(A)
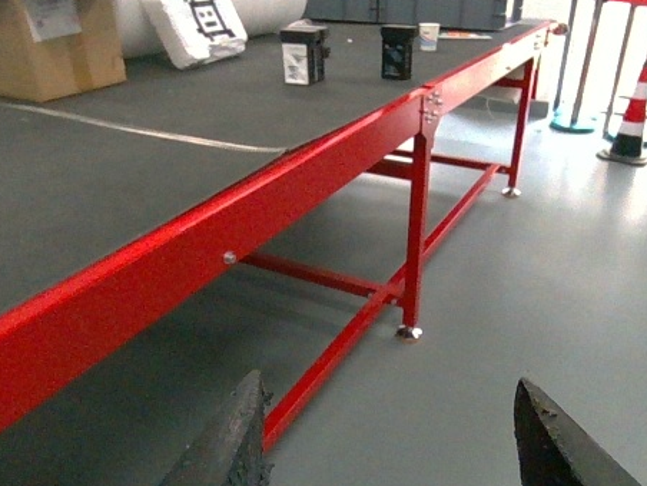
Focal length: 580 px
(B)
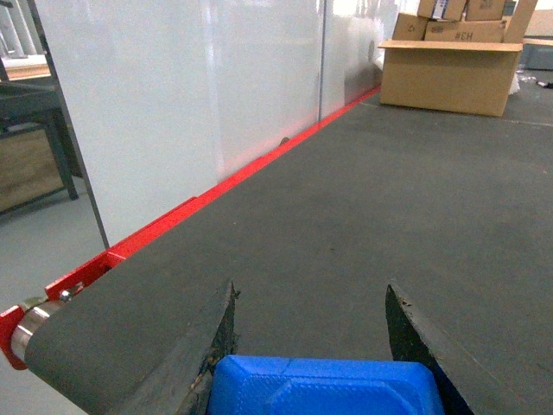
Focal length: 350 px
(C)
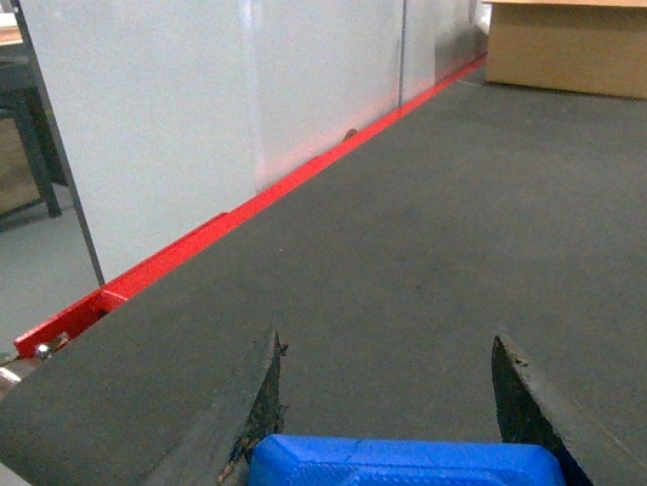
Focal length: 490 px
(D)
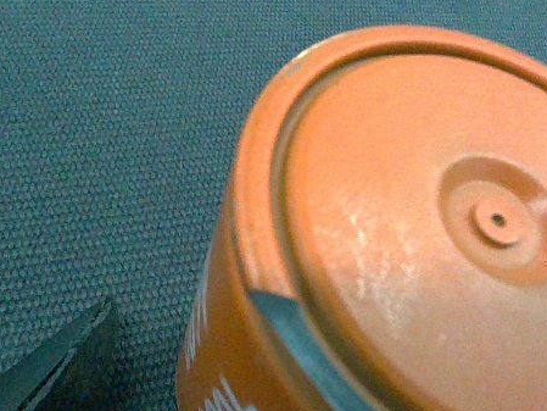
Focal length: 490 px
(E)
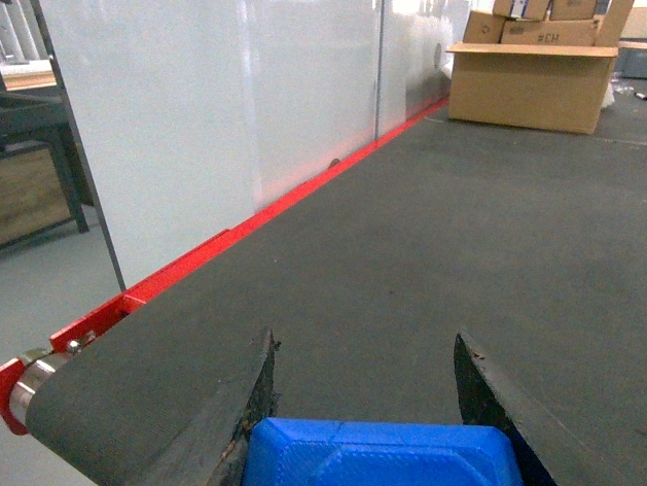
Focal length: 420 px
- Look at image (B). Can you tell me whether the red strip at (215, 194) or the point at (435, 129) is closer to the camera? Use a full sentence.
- Measured from the camera, the closer of the red strip at (215, 194) and the point at (435, 129) is the red strip at (215, 194).
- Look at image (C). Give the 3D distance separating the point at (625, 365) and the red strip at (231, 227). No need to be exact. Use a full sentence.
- Between the point at (625, 365) and the red strip at (231, 227), the distance is 49cm.
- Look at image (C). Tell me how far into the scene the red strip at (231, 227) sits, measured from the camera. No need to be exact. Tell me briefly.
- The red strip at (231, 227) sits 68cm from the camera.
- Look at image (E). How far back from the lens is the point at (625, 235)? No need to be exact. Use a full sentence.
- Seen from the camera, the point at (625, 235) lies at a depth of 67cm.
